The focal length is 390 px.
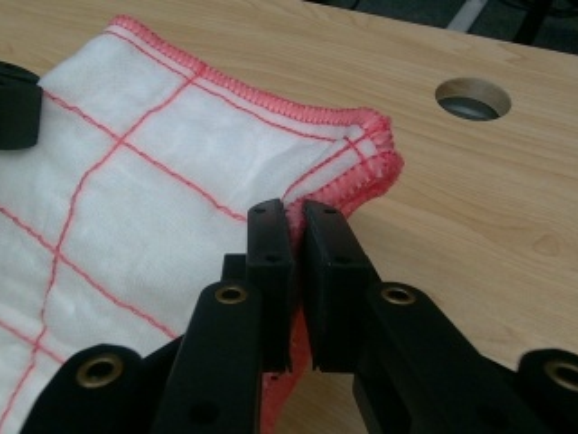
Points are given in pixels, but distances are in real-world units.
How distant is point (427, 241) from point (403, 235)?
0.039ft

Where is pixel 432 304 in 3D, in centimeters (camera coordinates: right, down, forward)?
(2.4, 1.5, 7.0)

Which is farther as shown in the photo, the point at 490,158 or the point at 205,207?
the point at 490,158

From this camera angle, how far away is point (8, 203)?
0.395ft

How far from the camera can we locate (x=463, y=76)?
303mm

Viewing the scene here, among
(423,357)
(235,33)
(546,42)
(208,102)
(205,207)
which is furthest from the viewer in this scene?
(546,42)

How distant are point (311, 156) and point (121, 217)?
5.9 centimetres

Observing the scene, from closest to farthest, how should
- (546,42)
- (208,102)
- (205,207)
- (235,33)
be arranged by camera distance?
(205,207)
(208,102)
(235,33)
(546,42)

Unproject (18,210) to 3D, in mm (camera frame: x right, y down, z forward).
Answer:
(-88, -2, 120)

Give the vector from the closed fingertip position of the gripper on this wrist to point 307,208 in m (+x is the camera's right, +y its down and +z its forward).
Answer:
(0.006, -0.011, -0.017)

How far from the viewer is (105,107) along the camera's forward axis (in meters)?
0.123

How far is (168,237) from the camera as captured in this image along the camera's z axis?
109mm

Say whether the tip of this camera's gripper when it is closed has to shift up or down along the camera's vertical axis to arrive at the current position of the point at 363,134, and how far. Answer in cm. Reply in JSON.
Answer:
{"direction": "up", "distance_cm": 3.0}

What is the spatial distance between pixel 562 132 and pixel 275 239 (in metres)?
0.259

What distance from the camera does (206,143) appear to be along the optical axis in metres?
0.123

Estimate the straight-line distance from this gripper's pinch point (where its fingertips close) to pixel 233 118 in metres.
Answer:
0.047

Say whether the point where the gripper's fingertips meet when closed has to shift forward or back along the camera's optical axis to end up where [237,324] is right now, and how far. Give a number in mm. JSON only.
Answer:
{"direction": "back", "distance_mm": 51}

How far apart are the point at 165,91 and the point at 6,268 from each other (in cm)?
8.4

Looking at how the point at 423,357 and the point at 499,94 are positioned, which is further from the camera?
the point at 499,94

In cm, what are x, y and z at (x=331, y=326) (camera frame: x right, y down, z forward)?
(0.8, 2.1, 7.6)

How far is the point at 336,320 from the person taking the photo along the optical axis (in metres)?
0.076

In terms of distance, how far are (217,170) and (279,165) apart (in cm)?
1.9

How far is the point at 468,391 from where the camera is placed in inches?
2.02

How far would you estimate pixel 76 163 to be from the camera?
0.383 feet

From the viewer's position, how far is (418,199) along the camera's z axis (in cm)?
23.2

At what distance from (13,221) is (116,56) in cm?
6.6

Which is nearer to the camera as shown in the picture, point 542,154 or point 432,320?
point 432,320
